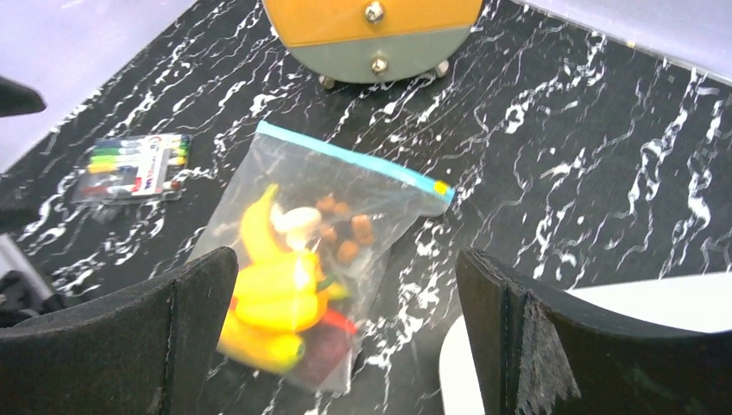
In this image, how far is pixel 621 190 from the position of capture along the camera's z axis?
413 millimetres

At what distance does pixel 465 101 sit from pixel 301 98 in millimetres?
224

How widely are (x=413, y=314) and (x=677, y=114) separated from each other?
1.281ft

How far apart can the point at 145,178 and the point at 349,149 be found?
0.902 feet

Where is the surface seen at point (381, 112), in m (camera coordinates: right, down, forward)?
(0.021, -0.131, 0.498)

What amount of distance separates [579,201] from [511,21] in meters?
0.283

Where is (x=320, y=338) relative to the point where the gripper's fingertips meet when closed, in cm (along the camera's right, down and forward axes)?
(-3.8, 11.2, 23.2)

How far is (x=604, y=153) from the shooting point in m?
0.433

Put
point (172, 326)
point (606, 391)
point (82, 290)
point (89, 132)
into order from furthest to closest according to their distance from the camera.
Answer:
point (89, 132) → point (82, 290) → point (172, 326) → point (606, 391)

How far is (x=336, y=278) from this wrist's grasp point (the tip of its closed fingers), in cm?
28.1

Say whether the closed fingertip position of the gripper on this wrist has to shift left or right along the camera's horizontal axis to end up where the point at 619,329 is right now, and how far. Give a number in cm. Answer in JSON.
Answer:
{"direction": "right", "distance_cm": 5.1}

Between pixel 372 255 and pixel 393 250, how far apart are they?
2.4 centimetres

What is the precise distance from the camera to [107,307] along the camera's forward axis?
84 millimetres

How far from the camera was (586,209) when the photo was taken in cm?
41.1

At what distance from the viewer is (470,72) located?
50.2 centimetres

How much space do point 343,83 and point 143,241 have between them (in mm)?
338

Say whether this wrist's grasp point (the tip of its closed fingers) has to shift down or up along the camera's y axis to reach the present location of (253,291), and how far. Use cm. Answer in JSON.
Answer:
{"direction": "down", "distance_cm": 5.5}

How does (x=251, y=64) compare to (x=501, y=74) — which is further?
(x=251, y=64)

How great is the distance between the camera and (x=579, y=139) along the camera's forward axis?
0.443m

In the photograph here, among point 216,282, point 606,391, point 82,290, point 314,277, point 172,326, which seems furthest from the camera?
point 82,290

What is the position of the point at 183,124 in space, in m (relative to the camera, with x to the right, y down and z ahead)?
(-0.265, -0.125, 0.538)

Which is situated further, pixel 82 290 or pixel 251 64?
pixel 251 64

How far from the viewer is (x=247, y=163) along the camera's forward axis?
495 mm

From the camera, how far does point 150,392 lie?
8.6cm

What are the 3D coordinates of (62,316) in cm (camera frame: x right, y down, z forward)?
(-6.3, 2.2, 7.7)

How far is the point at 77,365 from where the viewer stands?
0.064 metres

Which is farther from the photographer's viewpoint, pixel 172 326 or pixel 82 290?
pixel 82 290
